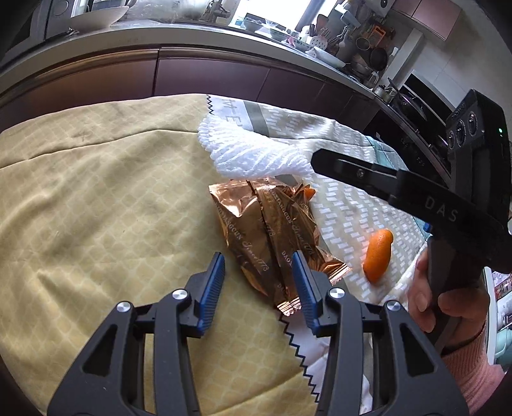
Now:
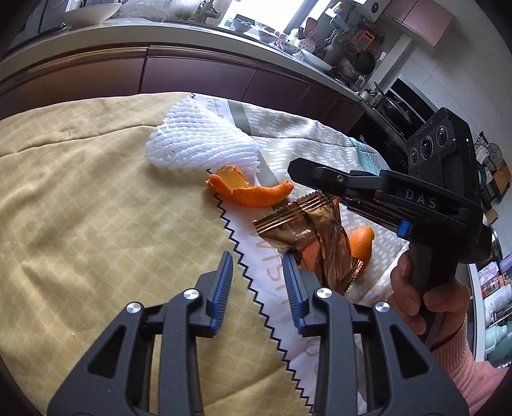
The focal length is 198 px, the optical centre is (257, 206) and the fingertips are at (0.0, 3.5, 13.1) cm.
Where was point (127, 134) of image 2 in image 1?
[142, 139]
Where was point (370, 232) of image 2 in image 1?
[389, 234]
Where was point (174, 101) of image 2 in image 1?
[190, 103]
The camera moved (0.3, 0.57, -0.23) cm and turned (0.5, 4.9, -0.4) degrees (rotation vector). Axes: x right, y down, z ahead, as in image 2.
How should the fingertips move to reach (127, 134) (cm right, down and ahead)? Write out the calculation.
Match in image 1: (142, 139)
Lens distortion: too large to triangulate
Estimated depth ≈ 14.5 cm
Right of the camera ≈ -12.1 cm
Down from the camera ≈ -6.7 cm
Offset = (right, down, depth) - fingertips = (-12.1, -6.7, 14.5) - (0.0, 3.5, 13.1) = (-12.1, -10.2, 1.4) cm
Would closing now pinch that exact spot? no
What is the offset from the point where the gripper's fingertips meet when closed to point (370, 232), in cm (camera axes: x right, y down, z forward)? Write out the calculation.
Match in image 1: (389, 234)
Lens distortion: too large to triangulate
Estimated depth ≈ 19.2 cm
Right of the camera ≈ 12.5 cm
Down from the camera ≈ 2.8 cm
Offset = (right, down, depth) - fingertips = (12.5, 2.8, 19.2) - (0.0, 3.5, 13.1) = (12.5, -0.7, 6.1) cm
Would closing now pinch that exact spot? no
